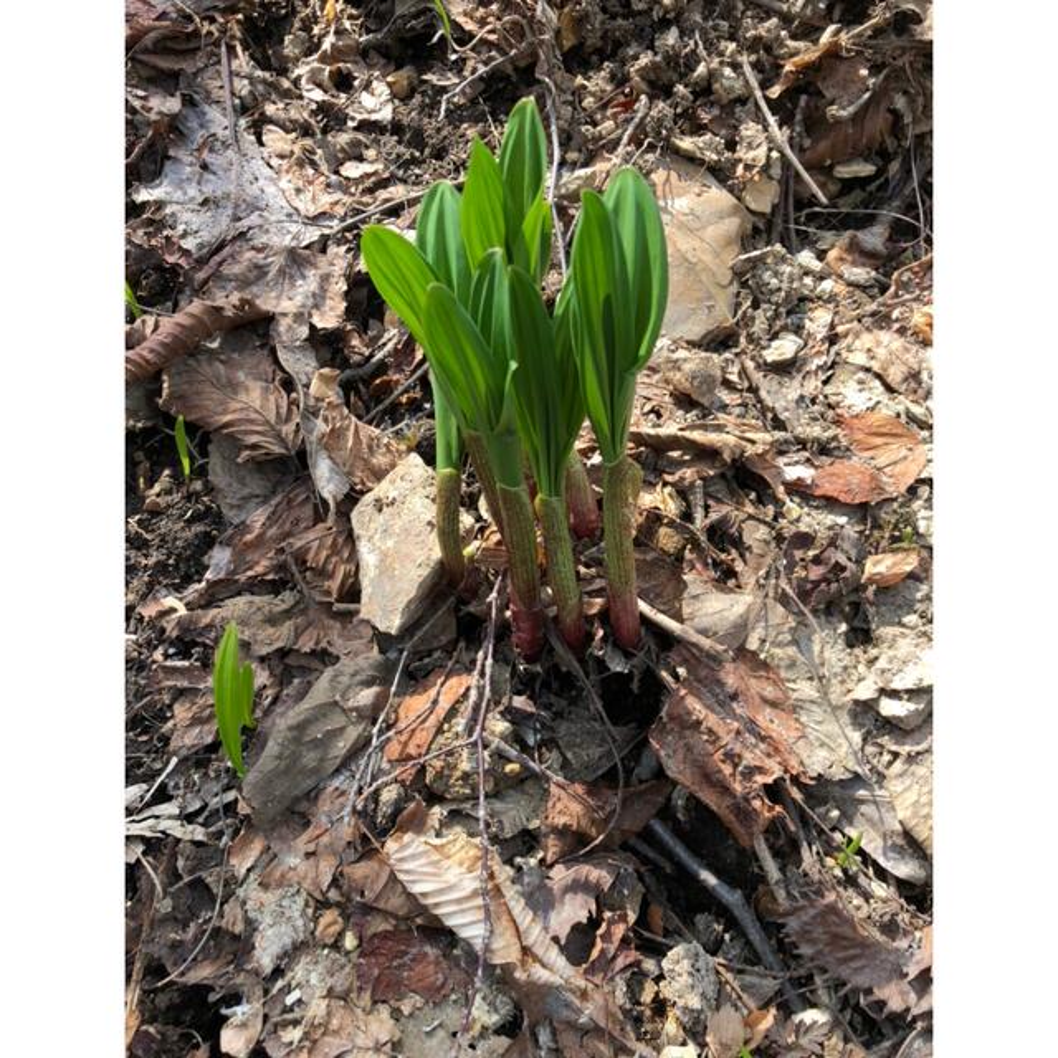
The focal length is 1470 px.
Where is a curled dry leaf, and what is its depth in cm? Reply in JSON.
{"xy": [500, 924], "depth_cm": 42.4}
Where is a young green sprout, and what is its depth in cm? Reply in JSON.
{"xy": [617, 357], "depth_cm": 39.0}
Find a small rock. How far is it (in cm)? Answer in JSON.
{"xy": [397, 546], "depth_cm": 48.3}
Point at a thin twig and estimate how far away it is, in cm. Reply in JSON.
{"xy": [483, 809], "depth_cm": 43.8}
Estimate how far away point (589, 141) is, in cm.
58.3
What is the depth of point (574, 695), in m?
0.467
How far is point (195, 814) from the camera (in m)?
0.471
